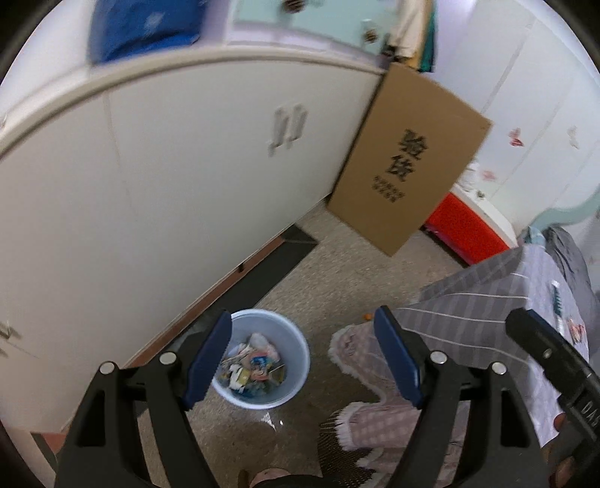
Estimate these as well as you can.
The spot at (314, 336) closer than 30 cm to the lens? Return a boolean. false
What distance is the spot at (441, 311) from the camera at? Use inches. 12.2 in.
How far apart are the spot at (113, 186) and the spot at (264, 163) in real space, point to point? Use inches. Close to 14.7 in.
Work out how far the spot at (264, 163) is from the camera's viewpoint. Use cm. 54.2 cm or so.
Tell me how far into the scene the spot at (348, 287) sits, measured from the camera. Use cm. Looks like 98.4 cm.
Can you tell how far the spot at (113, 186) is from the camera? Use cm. Estimated at 23.9 cm.
